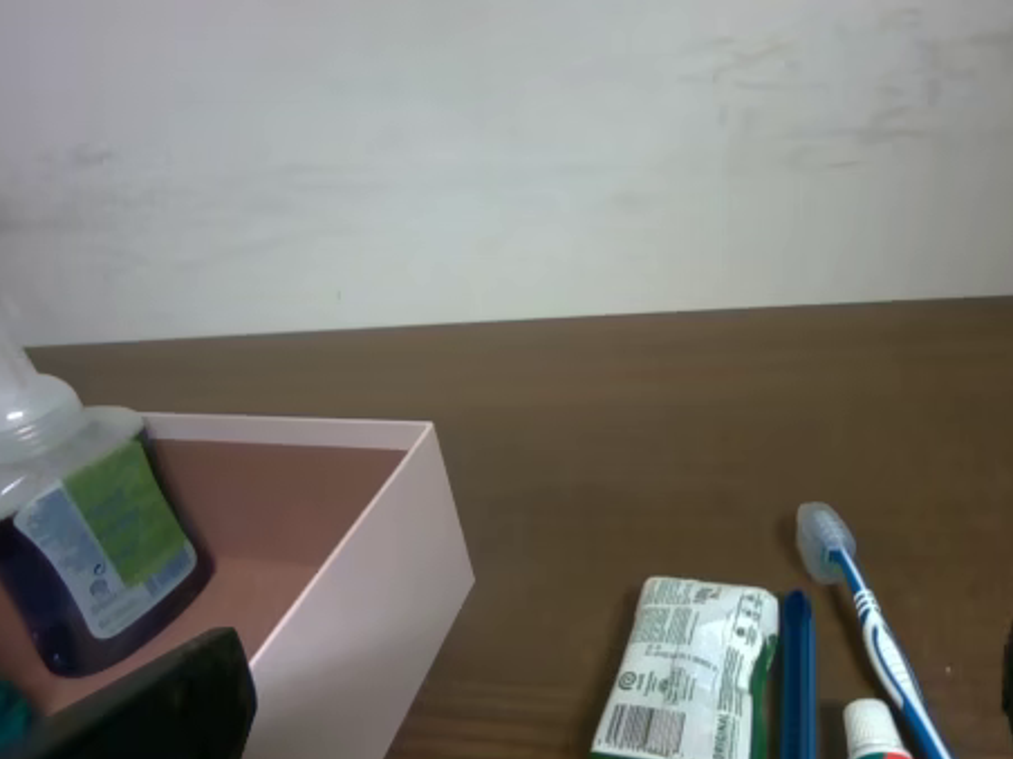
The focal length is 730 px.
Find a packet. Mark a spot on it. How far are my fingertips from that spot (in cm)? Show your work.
Where the fingertips would meet: pixel (597, 667), depth ≈ 9.5 cm
Packet: pixel (682, 688), depth ≈ 25.4 cm
Ahead = object depth - fingertip depth = 25.4 - 9.5 = 15.9 cm
Right of the fingertips ≈ 3.0 cm
Down from the fingertips ≈ 6.6 cm
Total distance = sqrt(ahead^2 + right^2 + down^2) = sqrt(15.9^2 + 3.0^2 + 6.6^2) = 17.5 cm
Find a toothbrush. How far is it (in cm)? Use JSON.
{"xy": [872, 628], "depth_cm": 28.7}
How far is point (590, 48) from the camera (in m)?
0.528
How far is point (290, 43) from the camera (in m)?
0.551
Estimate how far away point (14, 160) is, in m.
0.627
